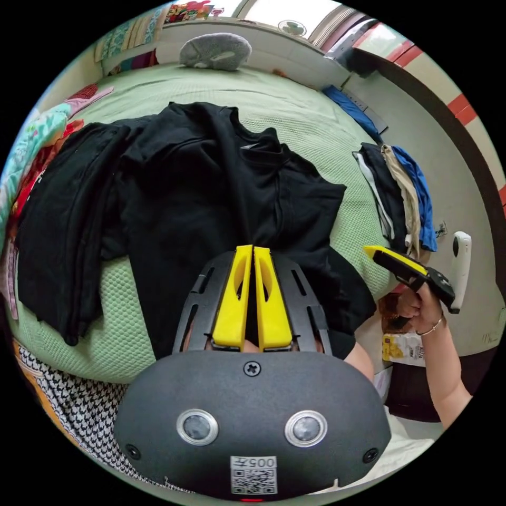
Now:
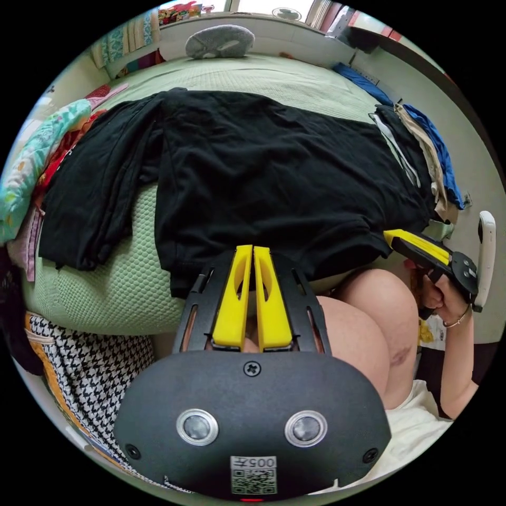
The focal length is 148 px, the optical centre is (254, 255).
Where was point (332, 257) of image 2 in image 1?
hidden
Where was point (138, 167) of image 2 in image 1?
[98, 241]
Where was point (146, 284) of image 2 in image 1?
[124, 357]
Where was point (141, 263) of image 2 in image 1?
[116, 341]
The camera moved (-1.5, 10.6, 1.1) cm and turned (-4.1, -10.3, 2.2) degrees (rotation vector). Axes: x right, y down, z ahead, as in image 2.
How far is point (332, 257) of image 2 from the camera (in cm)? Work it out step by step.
Same point in image 1: hidden, so can't triangulate
Estimated depth ≈ 18.4 cm
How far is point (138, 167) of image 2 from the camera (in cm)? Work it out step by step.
Same point in image 1: (98, 241)
Lens distortion: too large to triangulate
Estimated depth ≈ 15.4 cm
